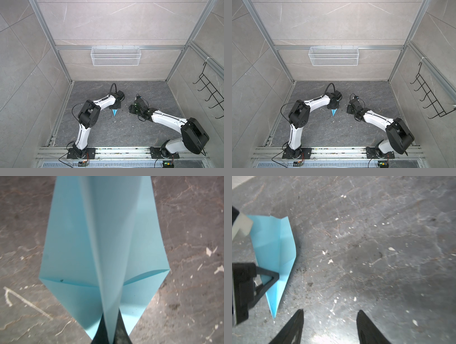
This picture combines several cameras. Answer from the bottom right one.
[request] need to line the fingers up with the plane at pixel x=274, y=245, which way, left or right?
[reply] left
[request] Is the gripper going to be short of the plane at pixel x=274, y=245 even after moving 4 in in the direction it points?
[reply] yes
